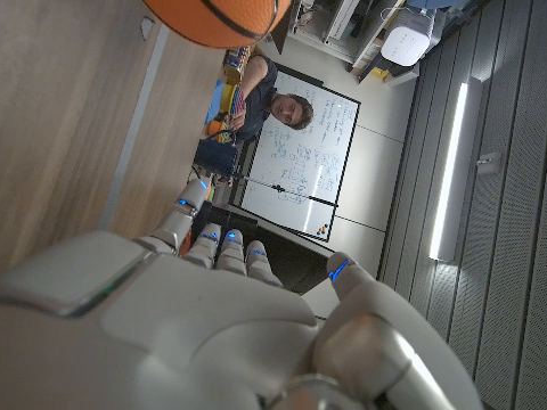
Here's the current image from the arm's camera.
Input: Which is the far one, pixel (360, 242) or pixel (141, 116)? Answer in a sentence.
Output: Of pixel (360, 242) and pixel (141, 116), the more distant from the viewpoint is pixel (360, 242).
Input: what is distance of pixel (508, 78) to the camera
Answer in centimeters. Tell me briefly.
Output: Along the camera's viewing axis, pixel (508, 78) is 156 cm out.
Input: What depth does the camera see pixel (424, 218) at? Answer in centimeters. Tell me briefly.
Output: The picture puts pixel (424, 218) at a depth of 197 cm.
